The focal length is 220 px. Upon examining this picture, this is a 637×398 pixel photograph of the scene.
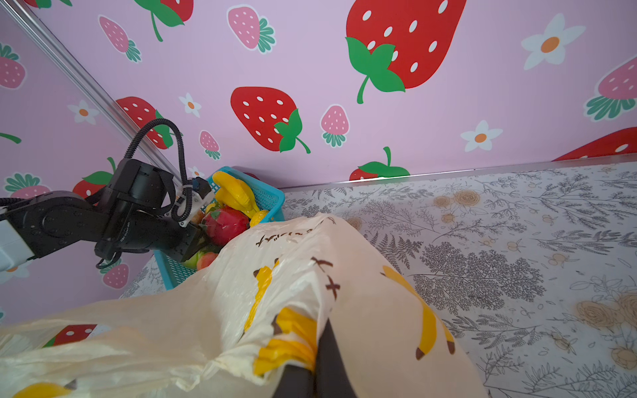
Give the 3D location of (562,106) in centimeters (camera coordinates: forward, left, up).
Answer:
(35.5, -39.6, 13.0)

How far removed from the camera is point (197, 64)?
514mm

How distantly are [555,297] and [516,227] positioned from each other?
0.332ft

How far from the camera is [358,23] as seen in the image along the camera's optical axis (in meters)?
0.369

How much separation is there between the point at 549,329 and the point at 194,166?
887mm

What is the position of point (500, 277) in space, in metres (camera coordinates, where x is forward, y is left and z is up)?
(0.308, -0.257, -0.109)

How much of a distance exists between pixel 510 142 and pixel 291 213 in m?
0.475

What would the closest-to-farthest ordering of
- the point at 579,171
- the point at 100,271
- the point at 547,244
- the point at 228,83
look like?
the point at 547,244, the point at 579,171, the point at 228,83, the point at 100,271

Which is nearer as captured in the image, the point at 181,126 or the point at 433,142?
the point at 433,142

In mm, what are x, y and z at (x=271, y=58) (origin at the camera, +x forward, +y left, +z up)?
(453, 87, 257)

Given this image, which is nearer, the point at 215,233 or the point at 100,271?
the point at 215,233

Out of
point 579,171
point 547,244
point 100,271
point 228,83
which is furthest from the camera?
point 100,271

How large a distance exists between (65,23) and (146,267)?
0.618 m

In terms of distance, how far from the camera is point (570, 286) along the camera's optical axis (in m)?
0.273

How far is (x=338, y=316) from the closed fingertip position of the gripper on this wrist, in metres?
0.012

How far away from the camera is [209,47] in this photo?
47.9cm

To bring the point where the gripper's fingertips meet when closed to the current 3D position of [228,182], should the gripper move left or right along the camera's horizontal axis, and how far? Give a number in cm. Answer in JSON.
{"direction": "left", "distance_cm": 20.3}

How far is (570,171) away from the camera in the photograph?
0.369m

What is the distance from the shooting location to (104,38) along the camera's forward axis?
0.540 m

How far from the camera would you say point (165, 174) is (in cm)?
36.5

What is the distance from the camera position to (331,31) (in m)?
0.388

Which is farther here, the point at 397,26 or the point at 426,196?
the point at 426,196

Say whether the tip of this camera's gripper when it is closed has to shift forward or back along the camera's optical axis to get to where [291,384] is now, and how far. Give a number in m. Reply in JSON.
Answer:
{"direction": "back", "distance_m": 0.036}

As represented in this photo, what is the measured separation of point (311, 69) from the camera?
44.3 centimetres

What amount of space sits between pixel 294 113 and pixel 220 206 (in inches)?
11.50

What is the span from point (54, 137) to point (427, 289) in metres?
0.923

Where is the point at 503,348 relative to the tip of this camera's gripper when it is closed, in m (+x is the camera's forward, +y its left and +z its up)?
(0.165, -0.221, -0.118)
